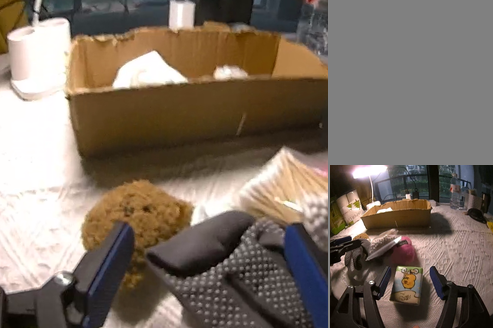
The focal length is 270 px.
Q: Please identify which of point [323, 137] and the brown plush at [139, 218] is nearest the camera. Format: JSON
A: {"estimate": "brown plush at [139, 218]"}
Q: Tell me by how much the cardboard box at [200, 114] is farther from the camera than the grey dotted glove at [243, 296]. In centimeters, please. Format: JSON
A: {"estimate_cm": 10.9}
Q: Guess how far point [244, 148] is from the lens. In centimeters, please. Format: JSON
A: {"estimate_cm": 23.2}
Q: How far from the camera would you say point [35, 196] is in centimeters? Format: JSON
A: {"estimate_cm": 19.0}
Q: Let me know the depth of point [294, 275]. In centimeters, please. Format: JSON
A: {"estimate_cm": 9.3}
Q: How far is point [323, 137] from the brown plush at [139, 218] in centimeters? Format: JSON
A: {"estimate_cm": 21.6}
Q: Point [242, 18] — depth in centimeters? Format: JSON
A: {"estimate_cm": 51.1}
